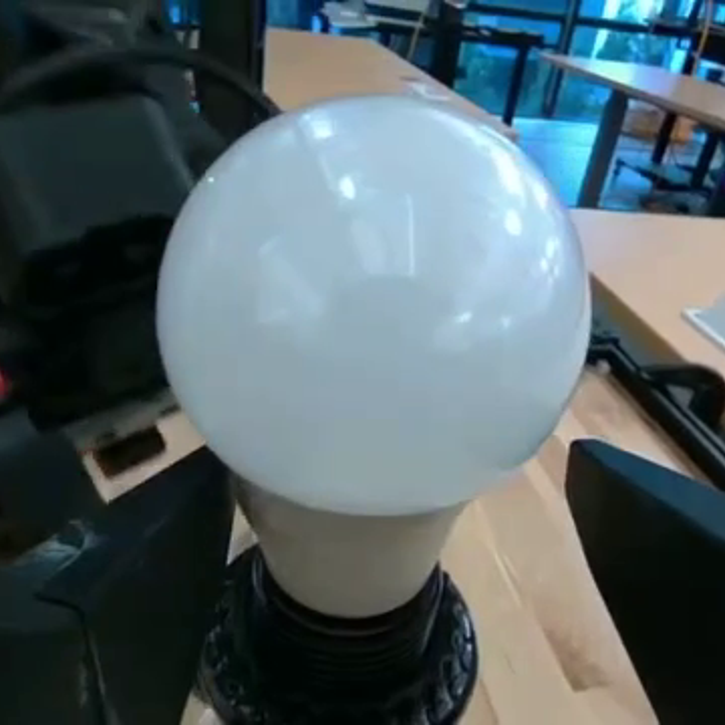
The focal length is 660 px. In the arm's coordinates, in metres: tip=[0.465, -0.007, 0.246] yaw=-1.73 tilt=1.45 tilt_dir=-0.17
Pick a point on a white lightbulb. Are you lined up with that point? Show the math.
White lightbulb: at (377, 303)
Where the gripper would land if it went straight down: (428, 467)
Gap right in the picture: about -0.012 m
Gap up in the picture: about -0.020 m (measured in the arm's xy plane; from this camera angle, the point appears above the landing spot)
Picture right, in the arm's axes = (cos(yaw), sin(yaw)) = (cos(-1.73), sin(-1.73)) = (-0.159, -0.987)
Picture up, in the arm's axes = (-sin(yaw), cos(yaw)) = (0.987, -0.159)
Move = gap right * picture right + gap up * picture up = -0.012 * (-0.159, -0.987) + (-0.020) * (0.987, -0.159) = (-0.018, 0.015) m
New position = tip + move = (0.465, -0.007) + (-0.018, 0.015) = (0.447, 0.008) m
Length of the move = sqrt((-0.018)^2 + 0.015^2) = 0.023 m
Lined up (within 0.02 m)? 0.023 >= 0.02, so no
